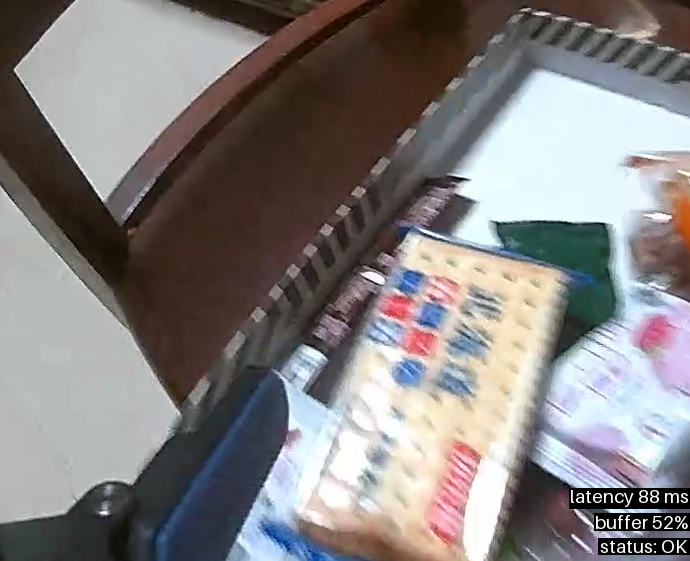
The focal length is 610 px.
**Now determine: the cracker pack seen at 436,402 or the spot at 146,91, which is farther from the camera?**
the spot at 146,91

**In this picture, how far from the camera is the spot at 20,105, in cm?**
23.8 cm

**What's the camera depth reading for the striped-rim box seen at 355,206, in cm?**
24.7 cm

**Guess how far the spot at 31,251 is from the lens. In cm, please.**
95.0 cm

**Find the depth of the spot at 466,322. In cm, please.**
18.6 cm

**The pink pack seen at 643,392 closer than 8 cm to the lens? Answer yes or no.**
no

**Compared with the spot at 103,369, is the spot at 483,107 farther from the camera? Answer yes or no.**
no

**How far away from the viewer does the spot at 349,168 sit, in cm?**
31.4 cm

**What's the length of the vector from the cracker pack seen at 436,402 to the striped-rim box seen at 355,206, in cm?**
10.0 cm

